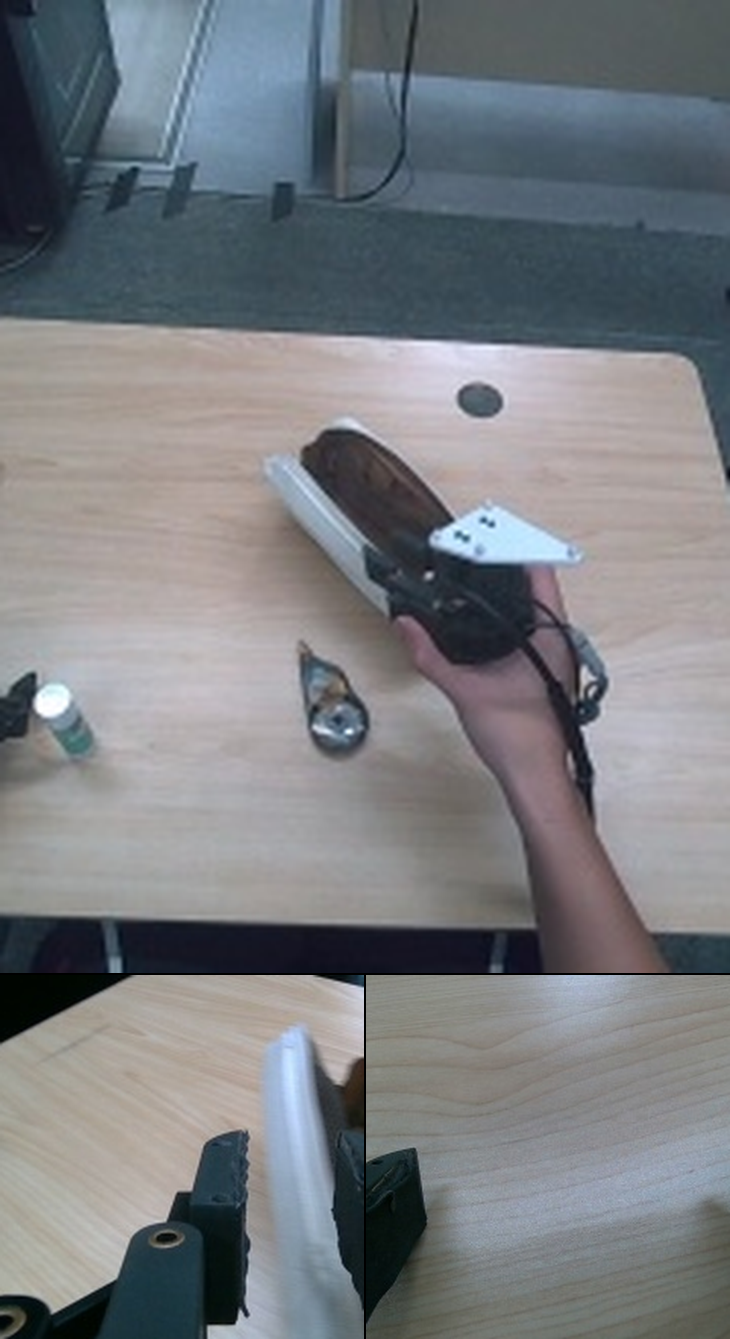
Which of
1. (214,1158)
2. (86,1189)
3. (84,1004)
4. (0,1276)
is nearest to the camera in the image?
(214,1158)

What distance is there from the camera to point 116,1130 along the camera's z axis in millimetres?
358

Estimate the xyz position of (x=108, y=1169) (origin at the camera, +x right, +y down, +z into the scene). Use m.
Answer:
(-0.050, 0.008, 0.329)

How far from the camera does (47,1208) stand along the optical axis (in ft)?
1.037

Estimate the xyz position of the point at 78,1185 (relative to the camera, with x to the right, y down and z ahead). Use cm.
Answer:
(-7.0, 2.0, 32.5)

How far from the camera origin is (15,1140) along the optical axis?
1.233 ft

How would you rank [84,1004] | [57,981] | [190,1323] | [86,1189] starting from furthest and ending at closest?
1. [57,981]
2. [84,1004]
3. [86,1189]
4. [190,1323]

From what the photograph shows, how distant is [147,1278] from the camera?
0.062m

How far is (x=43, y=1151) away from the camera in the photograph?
359 mm

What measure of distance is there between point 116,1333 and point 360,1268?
49mm

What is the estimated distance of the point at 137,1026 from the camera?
18.58 inches

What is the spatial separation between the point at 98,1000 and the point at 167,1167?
299 millimetres

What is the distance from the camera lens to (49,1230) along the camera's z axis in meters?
0.302

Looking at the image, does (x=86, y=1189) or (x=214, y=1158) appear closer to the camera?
(x=214, y=1158)

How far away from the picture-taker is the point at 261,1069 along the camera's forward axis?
37.8 cm

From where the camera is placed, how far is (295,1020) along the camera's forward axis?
42.2 centimetres

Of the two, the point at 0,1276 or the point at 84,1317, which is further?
the point at 0,1276

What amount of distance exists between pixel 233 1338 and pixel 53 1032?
0.385 meters

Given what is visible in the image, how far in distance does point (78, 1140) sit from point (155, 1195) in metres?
0.093

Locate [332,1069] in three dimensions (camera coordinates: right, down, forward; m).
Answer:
(0.128, -0.074, 0.359)

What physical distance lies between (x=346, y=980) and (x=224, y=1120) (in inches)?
49.75

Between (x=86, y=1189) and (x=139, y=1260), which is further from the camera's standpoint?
(x=86, y=1189)

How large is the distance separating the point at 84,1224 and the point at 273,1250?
124mm
